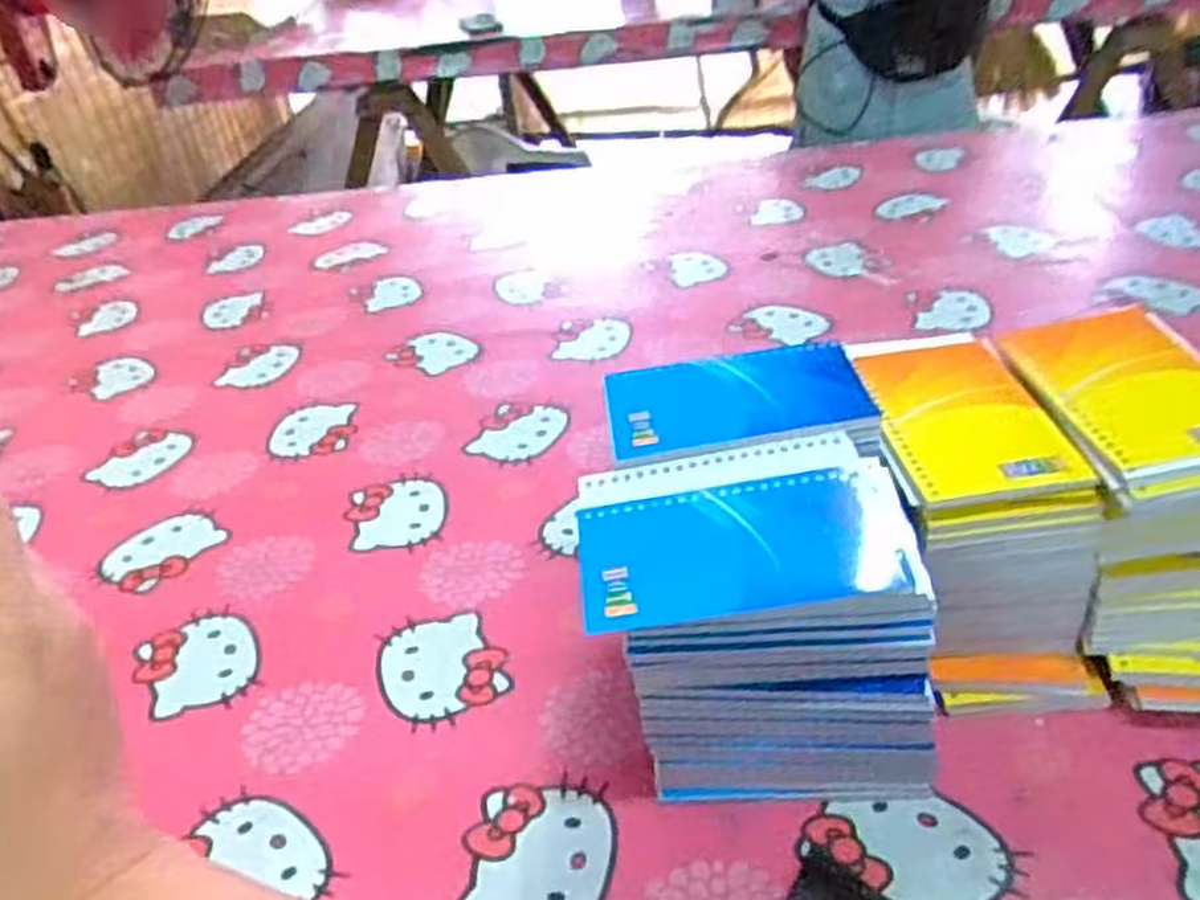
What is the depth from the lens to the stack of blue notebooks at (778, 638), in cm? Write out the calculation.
Opposite edges: (759, 443), (759, 800)
True size across the line of sight ≈ 17.4 cm
Size in pixels = 800 - 443 = 357 px
Focal length ≈ 960 px
Depth = focal length × true size / size in pixels = 960 × 17.4 / 357 = 46.8 cm
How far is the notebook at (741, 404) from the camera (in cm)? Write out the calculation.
Opposite edges: (609, 419), (866, 388)
True size across the line of sight ≈ 13.5 cm
Size in pixels = √((866 - 609)² + (419 - 388)²) = 259 px
Depth = focal length × true size / size in pixels = 960 × 13.5 / 259 = 50.0 cm
